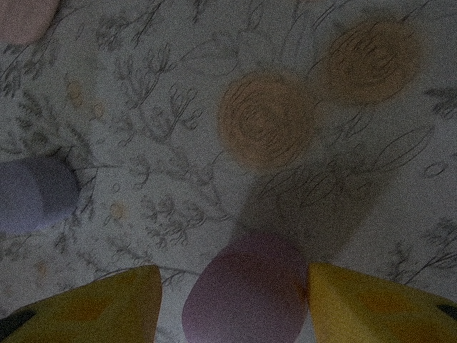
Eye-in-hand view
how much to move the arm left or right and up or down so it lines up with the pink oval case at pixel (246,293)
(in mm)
4 mm to the right, 5 mm down

